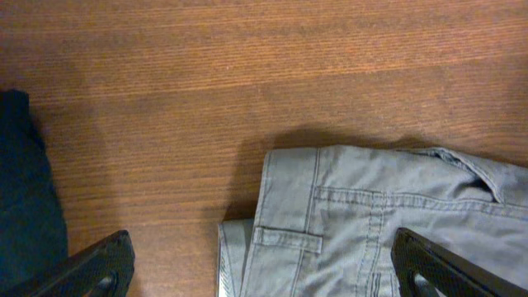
In the photo, the black garment at [34, 239] is found to the left of the gripper.
Along where the gripper points, the separation between its tips and the black garment at [34, 239] is 5.6 cm.
